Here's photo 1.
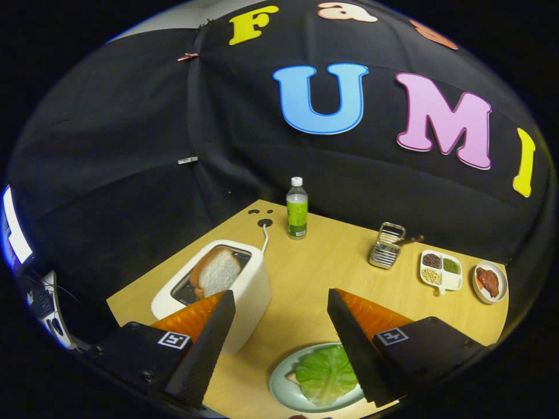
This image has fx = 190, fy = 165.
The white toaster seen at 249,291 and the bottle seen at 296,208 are 13 inches apart.
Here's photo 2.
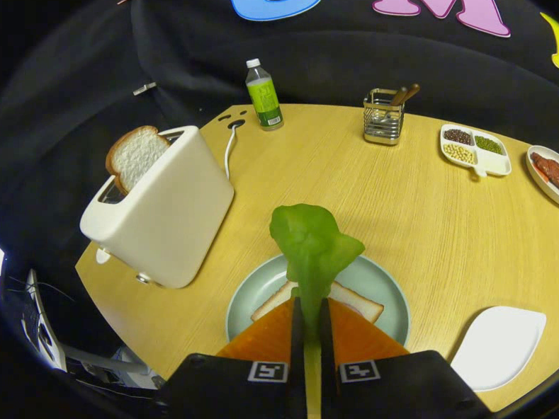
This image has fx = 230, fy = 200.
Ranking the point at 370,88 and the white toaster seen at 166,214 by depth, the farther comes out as the point at 370,88.
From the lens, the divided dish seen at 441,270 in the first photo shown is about 15 inches away.
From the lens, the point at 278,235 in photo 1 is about 25 inches away.
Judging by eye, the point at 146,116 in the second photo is 31 inches from the camera.
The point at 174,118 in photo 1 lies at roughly 28 inches from the camera.
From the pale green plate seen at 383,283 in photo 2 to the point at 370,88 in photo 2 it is 23 inches.
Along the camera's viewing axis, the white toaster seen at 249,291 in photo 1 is 10 inches out.
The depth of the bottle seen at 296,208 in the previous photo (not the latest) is 22 inches.
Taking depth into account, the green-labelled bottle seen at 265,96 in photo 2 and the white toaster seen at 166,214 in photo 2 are 16 inches apart.
